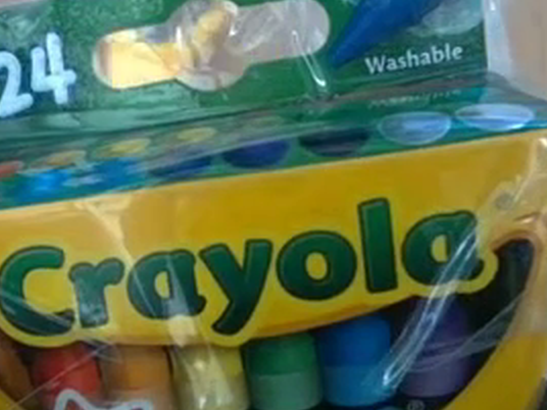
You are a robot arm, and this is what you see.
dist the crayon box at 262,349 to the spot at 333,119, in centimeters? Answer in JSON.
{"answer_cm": 2.8}
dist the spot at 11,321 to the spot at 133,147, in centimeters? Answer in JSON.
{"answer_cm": 2.5}
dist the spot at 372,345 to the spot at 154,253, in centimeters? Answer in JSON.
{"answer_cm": 2.5}
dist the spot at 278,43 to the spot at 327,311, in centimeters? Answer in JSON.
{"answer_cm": 3.6}
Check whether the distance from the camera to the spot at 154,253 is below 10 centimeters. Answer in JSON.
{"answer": true}
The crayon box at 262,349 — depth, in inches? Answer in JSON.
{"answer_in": 2.8}
